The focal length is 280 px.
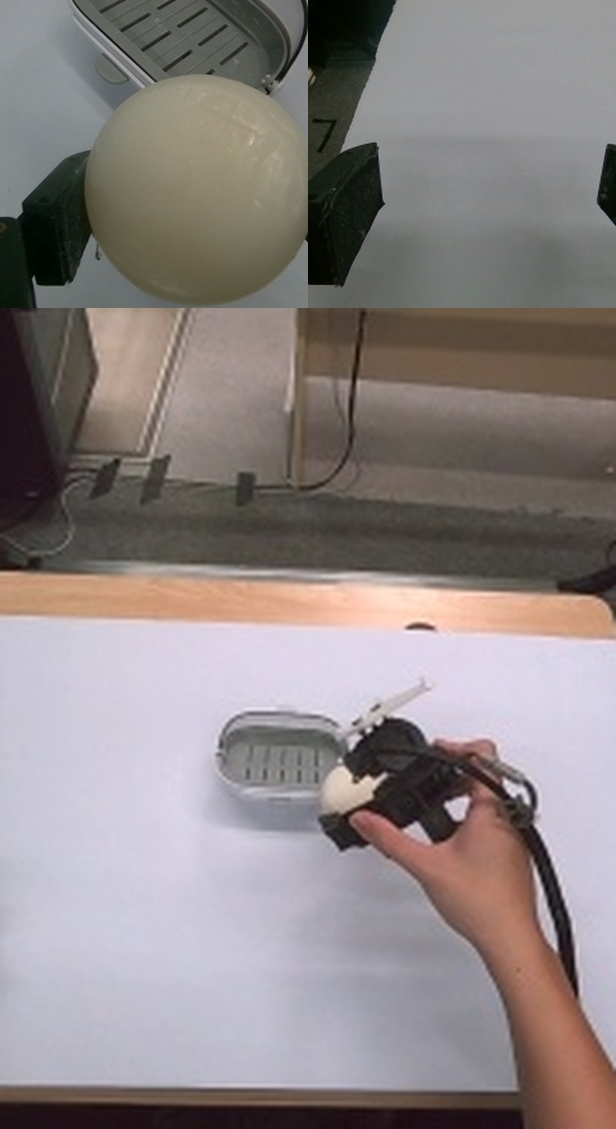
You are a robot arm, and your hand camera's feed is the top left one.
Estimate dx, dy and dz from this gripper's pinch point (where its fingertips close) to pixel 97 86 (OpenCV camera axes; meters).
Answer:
(-0.053, -0.052, 0.078)

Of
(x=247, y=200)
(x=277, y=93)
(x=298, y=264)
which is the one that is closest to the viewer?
(x=247, y=200)

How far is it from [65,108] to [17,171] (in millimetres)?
50

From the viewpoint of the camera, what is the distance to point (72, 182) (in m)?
0.077

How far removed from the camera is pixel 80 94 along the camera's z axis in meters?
0.189

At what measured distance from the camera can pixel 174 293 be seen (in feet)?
0.244

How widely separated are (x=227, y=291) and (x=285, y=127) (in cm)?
4.7

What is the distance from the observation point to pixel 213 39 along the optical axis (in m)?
0.180

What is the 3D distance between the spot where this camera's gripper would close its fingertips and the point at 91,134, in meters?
0.092

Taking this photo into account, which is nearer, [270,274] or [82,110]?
[270,274]

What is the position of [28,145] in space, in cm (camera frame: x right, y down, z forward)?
(-8.1, -0.5, 18.5)

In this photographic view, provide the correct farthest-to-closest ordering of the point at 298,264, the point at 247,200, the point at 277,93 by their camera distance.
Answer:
the point at 277,93 > the point at 298,264 > the point at 247,200

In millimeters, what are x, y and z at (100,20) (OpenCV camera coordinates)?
(-32, -81, 171)

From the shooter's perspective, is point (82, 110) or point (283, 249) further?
point (82, 110)

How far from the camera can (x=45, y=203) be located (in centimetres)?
6.7

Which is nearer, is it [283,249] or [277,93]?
[283,249]

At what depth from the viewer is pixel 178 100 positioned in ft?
0.246

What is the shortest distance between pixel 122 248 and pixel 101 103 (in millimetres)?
126

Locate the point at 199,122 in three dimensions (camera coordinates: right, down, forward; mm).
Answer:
(12, -8, 72)

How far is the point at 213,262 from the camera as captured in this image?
0.231 ft

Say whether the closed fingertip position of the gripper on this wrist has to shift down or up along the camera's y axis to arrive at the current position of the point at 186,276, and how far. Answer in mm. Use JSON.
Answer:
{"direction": "down", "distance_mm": 26}

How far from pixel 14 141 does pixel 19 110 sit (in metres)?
0.021

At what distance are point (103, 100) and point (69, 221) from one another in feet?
0.410

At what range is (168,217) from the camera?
0.073 m

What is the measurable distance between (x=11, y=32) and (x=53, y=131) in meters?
0.084

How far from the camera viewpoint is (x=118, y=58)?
171 mm

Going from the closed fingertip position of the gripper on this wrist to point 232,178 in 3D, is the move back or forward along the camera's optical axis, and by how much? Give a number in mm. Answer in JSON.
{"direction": "back", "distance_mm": 42}
